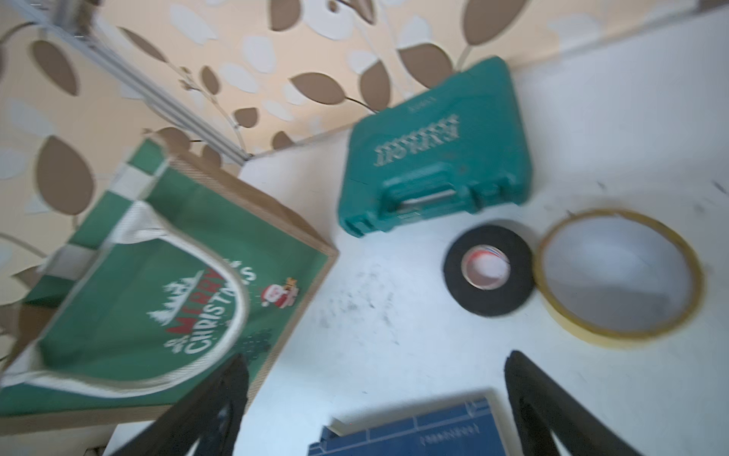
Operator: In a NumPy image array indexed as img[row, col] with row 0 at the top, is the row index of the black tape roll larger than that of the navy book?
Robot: no
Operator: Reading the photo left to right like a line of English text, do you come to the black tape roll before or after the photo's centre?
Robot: after
